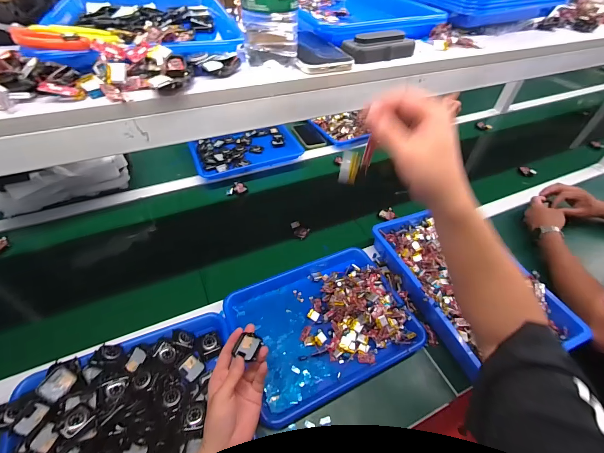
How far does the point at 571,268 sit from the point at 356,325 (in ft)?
1.562

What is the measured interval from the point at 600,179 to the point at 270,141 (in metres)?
1.062

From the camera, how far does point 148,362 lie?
0.474m

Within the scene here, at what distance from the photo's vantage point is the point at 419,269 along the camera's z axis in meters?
0.620

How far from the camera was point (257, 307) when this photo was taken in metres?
0.592

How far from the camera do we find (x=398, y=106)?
0.300 m

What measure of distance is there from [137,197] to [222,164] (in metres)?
0.246

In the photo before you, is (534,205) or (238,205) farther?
(238,205)

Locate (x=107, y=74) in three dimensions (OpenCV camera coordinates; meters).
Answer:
(-0.205, -0.160, 0.311)

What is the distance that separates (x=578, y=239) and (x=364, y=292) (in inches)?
26.97

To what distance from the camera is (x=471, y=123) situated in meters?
1.108

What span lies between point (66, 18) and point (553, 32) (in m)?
0.876

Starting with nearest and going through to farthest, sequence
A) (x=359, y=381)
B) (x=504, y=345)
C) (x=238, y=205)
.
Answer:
(x=504, y=345) → (x=359, y=381) → (x=238, y=205)

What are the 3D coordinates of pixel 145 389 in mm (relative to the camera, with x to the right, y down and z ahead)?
(-233, 242, 438)

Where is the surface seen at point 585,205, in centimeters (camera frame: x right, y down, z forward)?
(71.1, -5.2, 74.1)

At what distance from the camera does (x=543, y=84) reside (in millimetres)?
1315

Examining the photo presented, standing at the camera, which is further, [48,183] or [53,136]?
[48,183]

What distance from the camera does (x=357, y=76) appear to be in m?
0.399

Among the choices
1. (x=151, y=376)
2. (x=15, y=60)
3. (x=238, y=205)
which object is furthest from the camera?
(x=238, y=205)

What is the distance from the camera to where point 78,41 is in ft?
0.979

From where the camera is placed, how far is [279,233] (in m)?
0.947

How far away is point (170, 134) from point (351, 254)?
1.473ft

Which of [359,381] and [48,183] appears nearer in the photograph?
[359,381]
